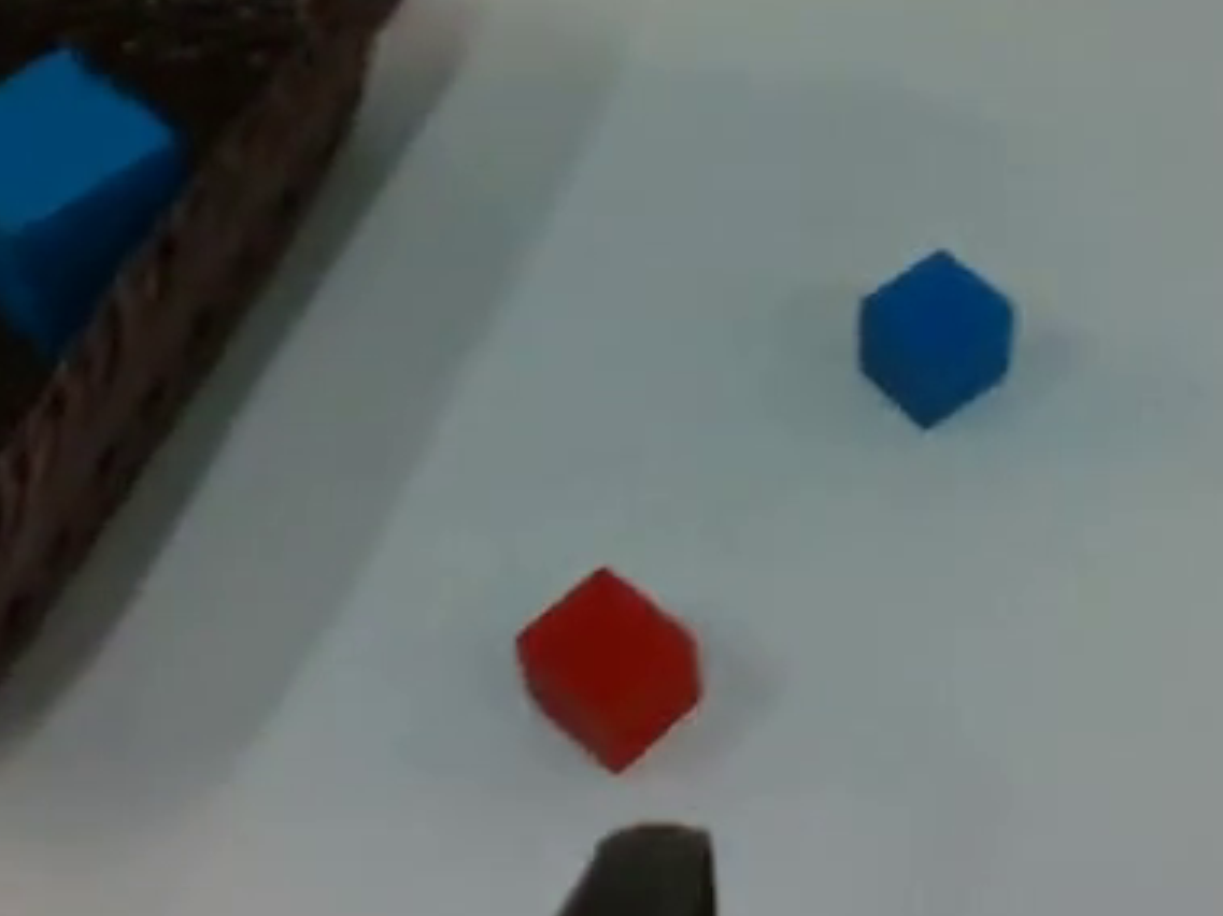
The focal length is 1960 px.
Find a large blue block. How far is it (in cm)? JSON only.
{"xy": [50, 191], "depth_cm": 49.1}
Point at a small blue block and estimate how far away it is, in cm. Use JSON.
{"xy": [934, 337], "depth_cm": 49.4}
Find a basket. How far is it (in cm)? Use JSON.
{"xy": [256, 227], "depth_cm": 51.9}
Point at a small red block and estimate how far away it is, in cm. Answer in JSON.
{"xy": [611, 662], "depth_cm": 43.6}
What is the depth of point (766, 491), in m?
0.500
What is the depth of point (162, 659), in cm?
47.6
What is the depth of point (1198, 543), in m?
0.482
